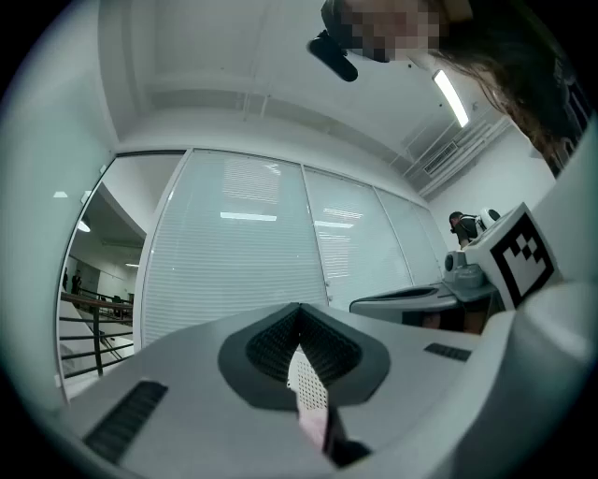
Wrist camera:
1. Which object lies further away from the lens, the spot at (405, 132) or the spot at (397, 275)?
the spot at (405, 132)
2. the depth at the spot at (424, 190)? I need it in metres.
2.67 m
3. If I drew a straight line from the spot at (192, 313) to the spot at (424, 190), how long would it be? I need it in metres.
4.44 m
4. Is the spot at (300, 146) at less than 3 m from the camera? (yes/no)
yes
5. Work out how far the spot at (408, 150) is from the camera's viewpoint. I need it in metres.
2.27 m
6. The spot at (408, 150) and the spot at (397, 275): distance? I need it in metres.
2.82 m
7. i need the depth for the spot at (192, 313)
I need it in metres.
0.56 m
